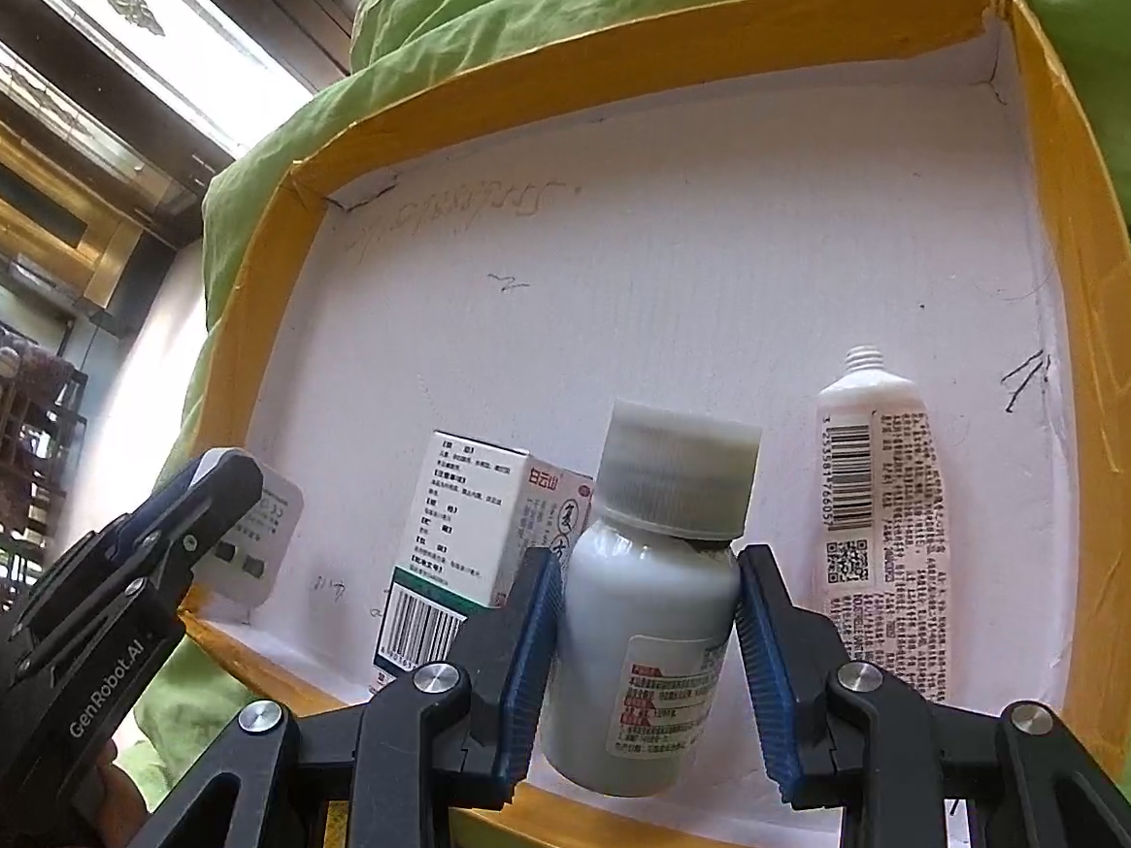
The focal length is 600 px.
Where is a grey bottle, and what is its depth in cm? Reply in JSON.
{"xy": [650, 634], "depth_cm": 9.7}
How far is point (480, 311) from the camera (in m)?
0.204
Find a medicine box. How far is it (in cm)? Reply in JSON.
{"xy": [471, 537], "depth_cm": 13.7}
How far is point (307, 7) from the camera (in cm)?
85.2
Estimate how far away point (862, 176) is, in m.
0.155
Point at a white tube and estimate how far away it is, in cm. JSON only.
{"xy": [888, 537], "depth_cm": 11.9}
